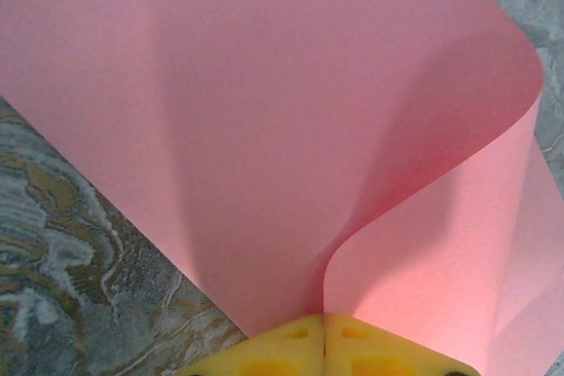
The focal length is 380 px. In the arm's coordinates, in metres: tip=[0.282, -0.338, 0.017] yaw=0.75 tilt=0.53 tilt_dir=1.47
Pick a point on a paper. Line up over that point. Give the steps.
Paper: at (310, 125)
Spot straight below the gripper: (320, 333)
Gap right in the image: about -0.003 m
Gap up in the image: about 0.051 m
Image right, in the arm's axes = (cos(yaw), sin(yaw)) = (cos(0.75), sin(0.75)) = (0.732, 0.682)
Image up, in the arm's axes = (-sin(yaw), cos(yaw)) = (-0.682, 0.732)
Move = gap right * image right + gap up * image up = -0.003 * (0.732, 0.682) + 0.051 * (-0.682, 0.732) = (-0.037, 0.035) m
Target = tip + move = (0.282, -0.338) + (-0.037, 0.035) = (0.245, -0.303) m
Length of the move = sqrt((-0.037)^2 + 0.035^2) = 0.051 m
Lined up already (within 0.02 m)? 0.051 >= 0.02, so no
